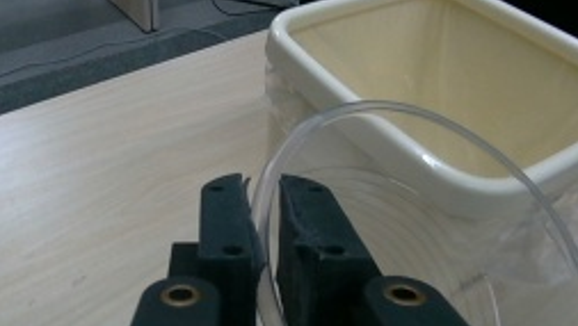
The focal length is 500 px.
Prompt: Which is closer to the camera if you compare the spot at pixel x=158, y=176 and the spot at pixel x=531, y=169?
Response: The spot at pixel x=531, y=169

Prompt: Is the spot at pixel x=531, y=149 less than 0.16 meters away from where the picture was taken? Answer yes or no.
Response: No

Prompt: In terms of distance to the camera, which is greater: the spot at pixel x=131, y=53 or the spot at pixel x=7, y=92?
Response: The spot at pixel x=131, y=53

Prompt: please estimate depth for the spot at pixel x=476, y=35
Response: 0.344 meters

Prompt: Compute the depth of the spot at pixel x=97, y=219 in camera coordinates.
Response: 0.348 meters

